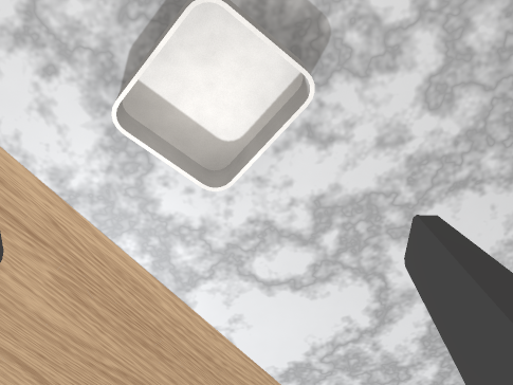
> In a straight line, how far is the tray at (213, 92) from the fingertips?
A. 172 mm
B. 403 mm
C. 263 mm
C.
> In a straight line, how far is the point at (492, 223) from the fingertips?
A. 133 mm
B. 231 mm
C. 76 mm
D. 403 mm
D.
